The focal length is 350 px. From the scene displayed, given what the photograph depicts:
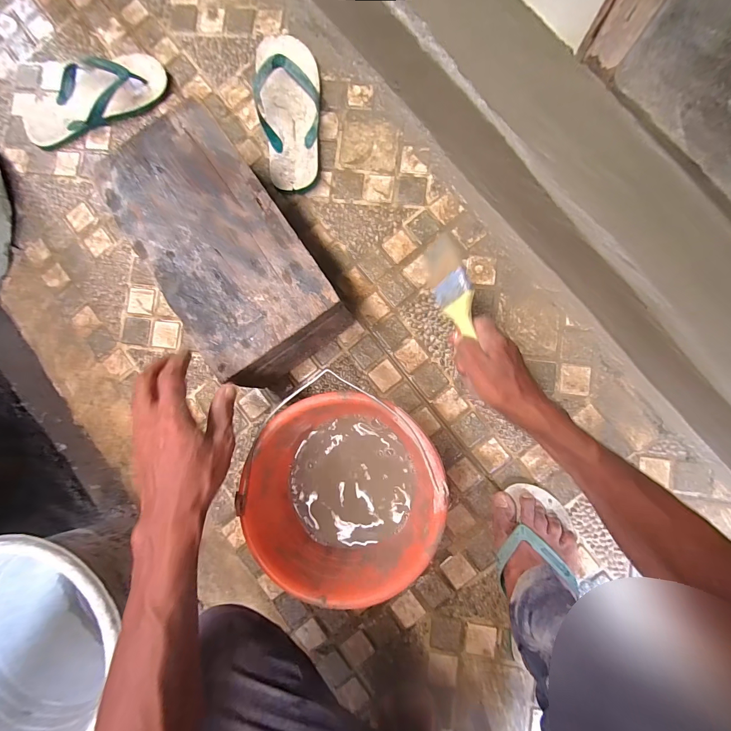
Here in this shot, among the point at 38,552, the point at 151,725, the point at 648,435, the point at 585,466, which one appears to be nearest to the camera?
the point at 151,725

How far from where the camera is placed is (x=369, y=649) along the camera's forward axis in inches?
21.06

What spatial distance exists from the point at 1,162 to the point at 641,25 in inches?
37.99

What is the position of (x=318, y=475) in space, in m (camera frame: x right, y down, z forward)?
(-0.067, 0.158, 0.504)

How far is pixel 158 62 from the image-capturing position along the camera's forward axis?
0.627 m

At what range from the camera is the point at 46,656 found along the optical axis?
1.733 ft

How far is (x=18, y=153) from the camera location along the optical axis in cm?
64.2

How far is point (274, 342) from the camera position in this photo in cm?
44.6

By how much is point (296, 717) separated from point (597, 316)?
2.032 ft

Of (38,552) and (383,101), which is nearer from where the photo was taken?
(38,552)

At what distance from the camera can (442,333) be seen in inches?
22.20

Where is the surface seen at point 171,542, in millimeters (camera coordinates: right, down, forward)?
(-164, 151, 300)

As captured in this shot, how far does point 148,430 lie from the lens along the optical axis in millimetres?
330

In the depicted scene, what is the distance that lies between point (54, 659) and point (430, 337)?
752mm

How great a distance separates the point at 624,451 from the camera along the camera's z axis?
1.704 ft

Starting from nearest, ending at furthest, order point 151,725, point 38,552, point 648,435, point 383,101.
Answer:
point 151,725
point 38,552
point 648,435
point 383,101

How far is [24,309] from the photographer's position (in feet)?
2.066

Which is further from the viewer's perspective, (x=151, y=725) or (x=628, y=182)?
(x=628, y=182)

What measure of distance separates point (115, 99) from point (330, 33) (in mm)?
374

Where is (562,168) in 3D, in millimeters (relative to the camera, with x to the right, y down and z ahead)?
(255, -254, 456)

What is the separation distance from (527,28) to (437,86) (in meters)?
0.147

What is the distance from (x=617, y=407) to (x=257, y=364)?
0.533m
